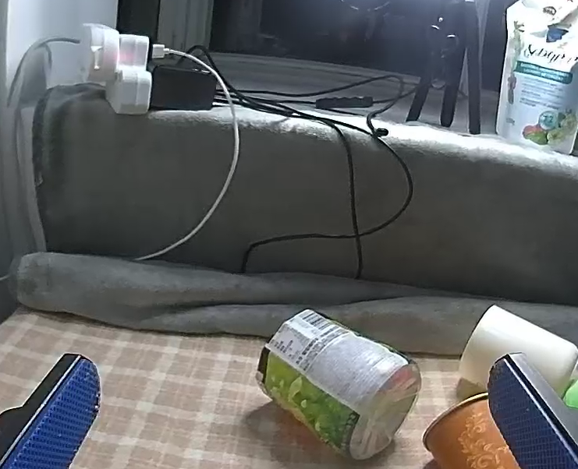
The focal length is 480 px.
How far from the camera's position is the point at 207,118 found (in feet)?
1.402

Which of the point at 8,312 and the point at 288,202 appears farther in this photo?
the point at 8,312

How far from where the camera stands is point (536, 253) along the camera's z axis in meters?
0.453

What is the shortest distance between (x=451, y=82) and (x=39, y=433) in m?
0.507

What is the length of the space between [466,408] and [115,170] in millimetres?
374

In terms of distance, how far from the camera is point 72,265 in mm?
432

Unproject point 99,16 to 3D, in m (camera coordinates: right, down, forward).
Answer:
(-0.280, -0.319, 0.616)

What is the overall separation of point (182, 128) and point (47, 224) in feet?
0.614

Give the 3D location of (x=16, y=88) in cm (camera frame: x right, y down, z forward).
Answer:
(-29.3, -15.5, 44.0)

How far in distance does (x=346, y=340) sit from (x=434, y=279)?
178 millimetres

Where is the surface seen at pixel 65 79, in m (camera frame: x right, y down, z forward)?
(-0.288, -0.198, 0.548)

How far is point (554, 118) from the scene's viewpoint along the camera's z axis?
506 millimetres

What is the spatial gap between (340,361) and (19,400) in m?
0.257

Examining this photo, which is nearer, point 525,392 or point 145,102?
point 525,392

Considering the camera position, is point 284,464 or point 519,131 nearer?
point 284,464

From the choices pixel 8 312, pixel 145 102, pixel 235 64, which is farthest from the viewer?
pixel 235 64

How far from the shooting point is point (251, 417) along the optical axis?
0.354m

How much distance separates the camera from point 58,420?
0.286 ft

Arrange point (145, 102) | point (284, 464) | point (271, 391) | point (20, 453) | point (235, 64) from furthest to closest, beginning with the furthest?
point (235, 64), point (145, 102), point (271, 391), point (284, 464), point (20, 453)

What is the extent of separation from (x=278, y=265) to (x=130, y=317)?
15.3cm

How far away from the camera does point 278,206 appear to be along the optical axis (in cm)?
45.0

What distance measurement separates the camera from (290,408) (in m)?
0.331

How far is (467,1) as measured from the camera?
46.4cm
